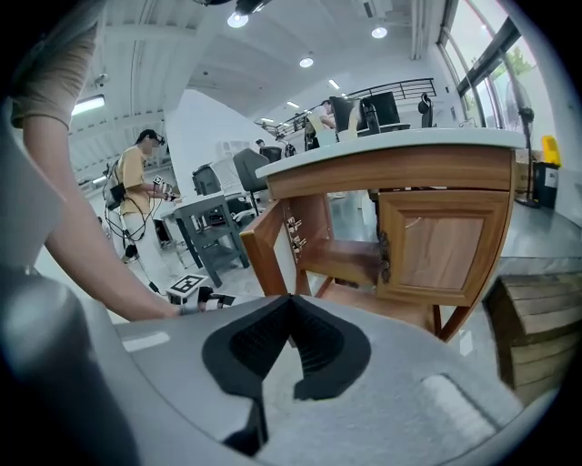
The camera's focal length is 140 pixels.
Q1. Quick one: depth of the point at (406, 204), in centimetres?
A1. Approx. 20.8 centimetres

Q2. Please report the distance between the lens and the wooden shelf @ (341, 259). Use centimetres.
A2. Approx. 46.5 centimetres

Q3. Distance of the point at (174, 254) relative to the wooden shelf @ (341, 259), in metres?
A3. Approx. 2.938 metres

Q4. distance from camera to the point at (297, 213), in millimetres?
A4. Approx. 471 millimetres

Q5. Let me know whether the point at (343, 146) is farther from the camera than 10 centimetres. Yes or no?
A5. Yes

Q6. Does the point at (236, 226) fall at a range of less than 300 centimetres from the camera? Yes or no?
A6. Yes

